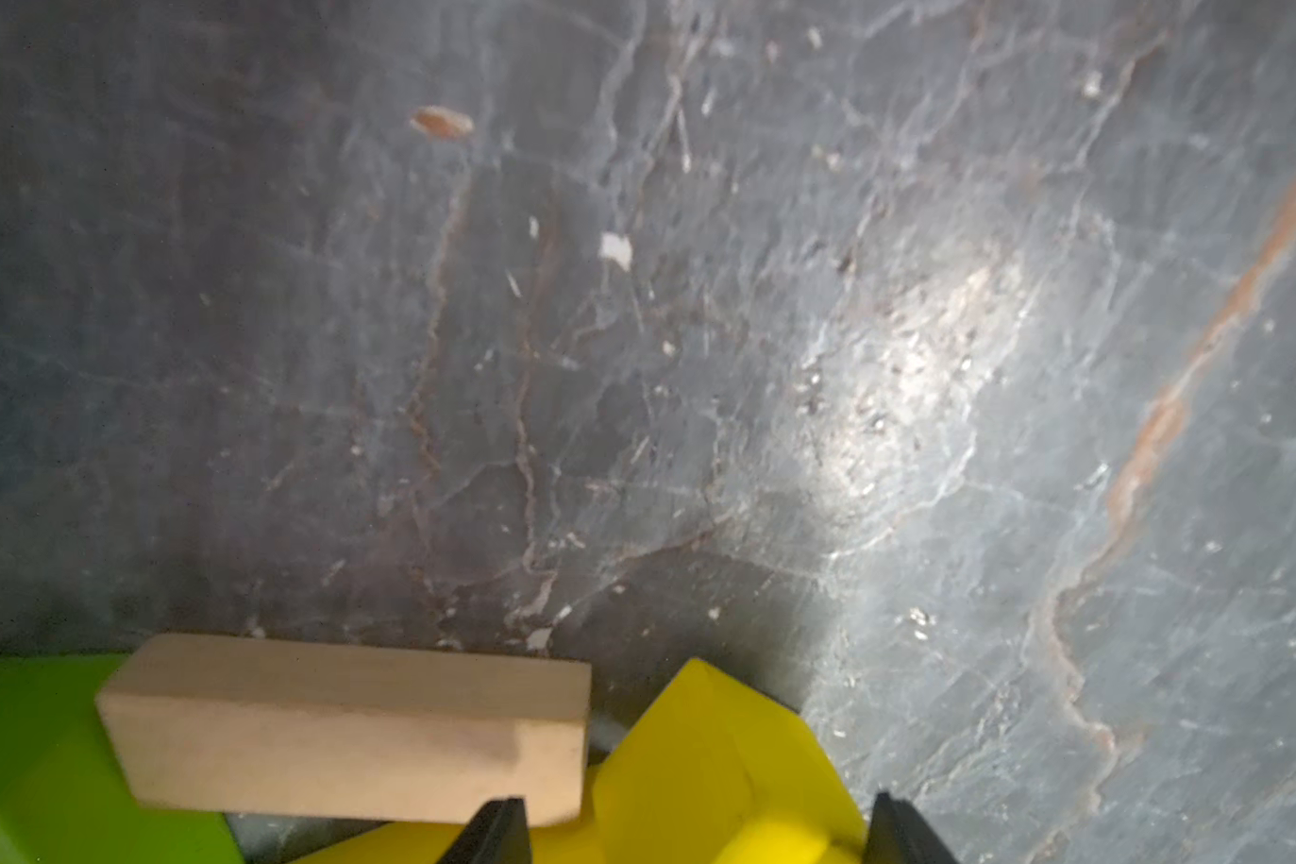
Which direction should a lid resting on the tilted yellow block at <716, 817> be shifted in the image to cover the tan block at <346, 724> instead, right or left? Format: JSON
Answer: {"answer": "left"}
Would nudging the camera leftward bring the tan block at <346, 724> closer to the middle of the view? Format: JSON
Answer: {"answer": "yes"}
